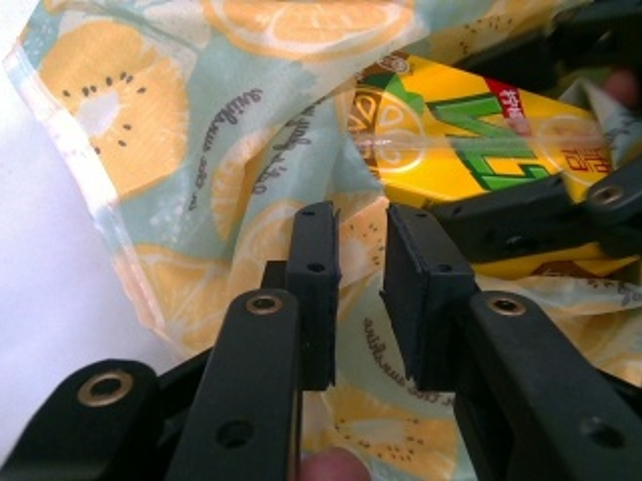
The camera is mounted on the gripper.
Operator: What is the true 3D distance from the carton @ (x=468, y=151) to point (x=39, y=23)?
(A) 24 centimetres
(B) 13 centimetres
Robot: (B) 13 centimetres
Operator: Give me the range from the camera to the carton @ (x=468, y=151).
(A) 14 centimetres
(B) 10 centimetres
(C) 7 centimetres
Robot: (A) 14 centimetres
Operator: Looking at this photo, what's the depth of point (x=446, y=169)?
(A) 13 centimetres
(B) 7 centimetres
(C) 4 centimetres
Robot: (A) 13 centimetres
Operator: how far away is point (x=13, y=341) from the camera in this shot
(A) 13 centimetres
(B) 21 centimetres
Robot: (A) 13 centimetres
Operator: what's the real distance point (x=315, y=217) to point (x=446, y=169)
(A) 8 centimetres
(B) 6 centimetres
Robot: (B) 6 centimetres
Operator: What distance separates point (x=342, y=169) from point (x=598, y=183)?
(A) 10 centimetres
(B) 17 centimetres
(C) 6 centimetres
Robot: (C) 6 centimetres
